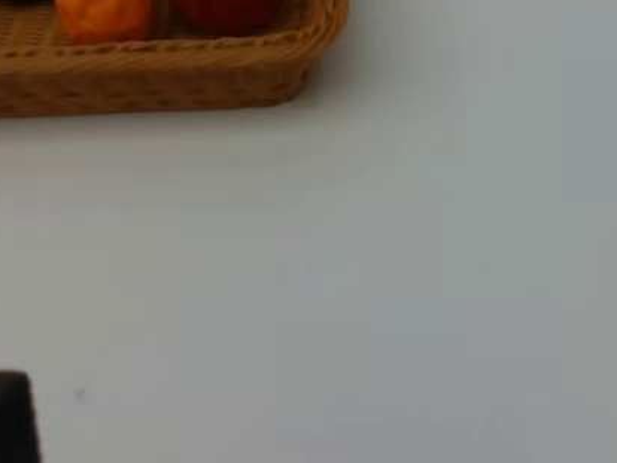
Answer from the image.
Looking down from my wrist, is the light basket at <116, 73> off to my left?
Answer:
yes
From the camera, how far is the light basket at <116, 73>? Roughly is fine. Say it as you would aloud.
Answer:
twenty inches
